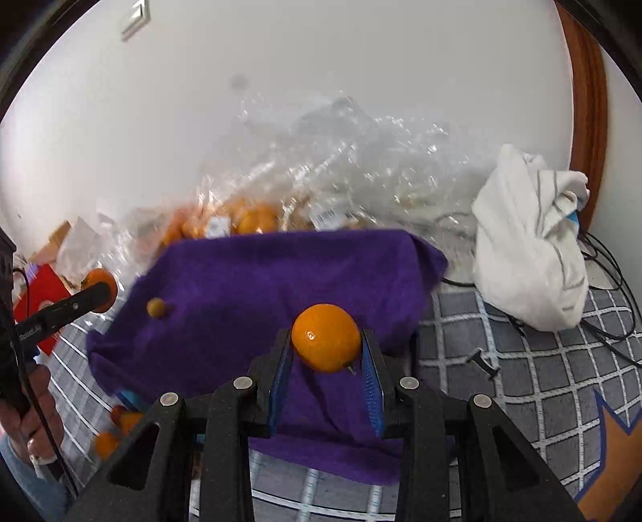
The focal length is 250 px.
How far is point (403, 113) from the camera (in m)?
0.30
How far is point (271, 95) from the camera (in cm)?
30.2
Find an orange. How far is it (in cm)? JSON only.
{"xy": [326, 337], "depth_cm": 10.5}
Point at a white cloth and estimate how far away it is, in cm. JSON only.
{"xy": [529, 262], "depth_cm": 14.3}
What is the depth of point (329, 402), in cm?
15.7
